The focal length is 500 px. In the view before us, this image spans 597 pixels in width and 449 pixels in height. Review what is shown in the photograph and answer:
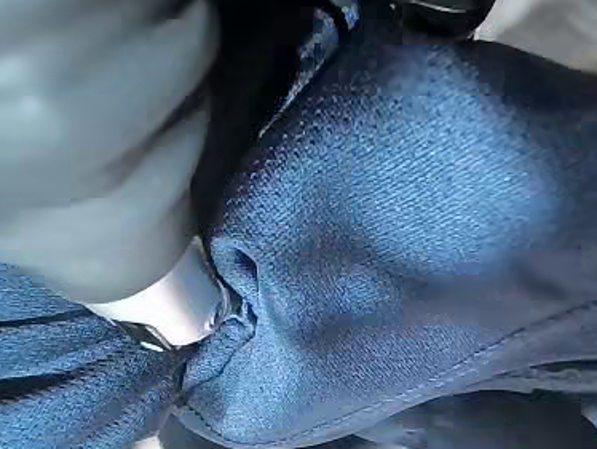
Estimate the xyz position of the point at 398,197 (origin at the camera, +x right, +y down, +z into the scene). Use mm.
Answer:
(17, -4, 88)

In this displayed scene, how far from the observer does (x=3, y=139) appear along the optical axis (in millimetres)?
59

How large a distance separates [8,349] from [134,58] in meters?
0.059

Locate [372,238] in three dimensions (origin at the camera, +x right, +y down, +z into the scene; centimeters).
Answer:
(1.3, 0.3, 9.2)

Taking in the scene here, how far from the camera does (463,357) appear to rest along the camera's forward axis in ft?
0.327

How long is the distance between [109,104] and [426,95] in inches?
1.90

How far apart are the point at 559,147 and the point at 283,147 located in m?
0.044

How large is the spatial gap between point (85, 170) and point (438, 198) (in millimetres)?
56

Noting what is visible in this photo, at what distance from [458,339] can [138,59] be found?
2.93 inches

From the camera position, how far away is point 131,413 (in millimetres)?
99

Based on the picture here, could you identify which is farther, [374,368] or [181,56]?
[374,368]

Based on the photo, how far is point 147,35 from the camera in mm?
64

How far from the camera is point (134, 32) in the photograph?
0.062m

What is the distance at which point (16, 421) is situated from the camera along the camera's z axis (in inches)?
3.48

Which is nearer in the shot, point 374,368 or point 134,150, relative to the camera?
point 134,150

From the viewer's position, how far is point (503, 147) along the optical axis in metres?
0.085

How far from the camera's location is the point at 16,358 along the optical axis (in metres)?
0.088

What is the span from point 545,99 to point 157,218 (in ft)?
0.215

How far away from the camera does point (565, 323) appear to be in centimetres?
10.0

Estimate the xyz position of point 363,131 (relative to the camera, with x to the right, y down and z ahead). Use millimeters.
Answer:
(10, -15, 87)
